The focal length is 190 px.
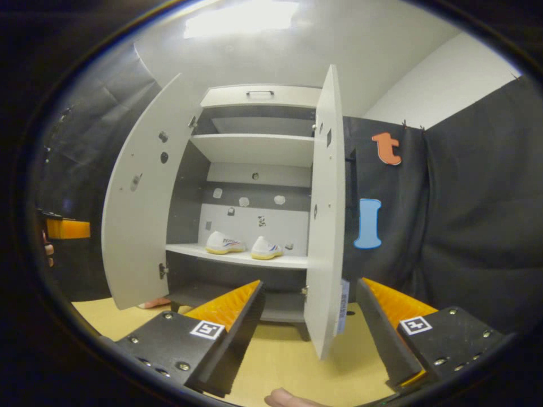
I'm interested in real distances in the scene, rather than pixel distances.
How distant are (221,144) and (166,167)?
10.16 inches

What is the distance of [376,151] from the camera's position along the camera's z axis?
3.136ft

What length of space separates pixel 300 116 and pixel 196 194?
0.57m

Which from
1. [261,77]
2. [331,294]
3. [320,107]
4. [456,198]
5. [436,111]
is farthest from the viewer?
[261,77]

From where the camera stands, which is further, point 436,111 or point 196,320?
point 436,111

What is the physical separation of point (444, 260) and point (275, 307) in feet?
3.03

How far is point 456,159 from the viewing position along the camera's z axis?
1.937 feet

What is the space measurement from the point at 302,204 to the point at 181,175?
0.53 m

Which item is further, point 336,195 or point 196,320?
point 336,195

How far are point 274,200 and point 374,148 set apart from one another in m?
0.75

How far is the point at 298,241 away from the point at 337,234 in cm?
53.5

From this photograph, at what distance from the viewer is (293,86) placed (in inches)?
24.11

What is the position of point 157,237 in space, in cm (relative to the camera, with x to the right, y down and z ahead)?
(-36.3, 11.4, 47.7)

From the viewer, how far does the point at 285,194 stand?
0.81m

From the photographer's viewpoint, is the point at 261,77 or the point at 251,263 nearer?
the point at 251,263

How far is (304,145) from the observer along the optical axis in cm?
62.6

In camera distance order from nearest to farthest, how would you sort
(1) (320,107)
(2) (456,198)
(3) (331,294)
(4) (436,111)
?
(3) (331,294), (1) (320,107), (2) (456,198), (4) (436,111)

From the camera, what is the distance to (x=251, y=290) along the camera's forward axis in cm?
13.1

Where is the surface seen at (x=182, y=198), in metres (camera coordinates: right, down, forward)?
(-0.349, -0.022, 0.644)

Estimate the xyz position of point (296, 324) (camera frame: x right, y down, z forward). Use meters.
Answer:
(0.062, 0.475, 0.492)

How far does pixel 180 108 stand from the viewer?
1.547 feet

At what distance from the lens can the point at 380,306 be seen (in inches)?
3.23

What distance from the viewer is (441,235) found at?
2.171ft
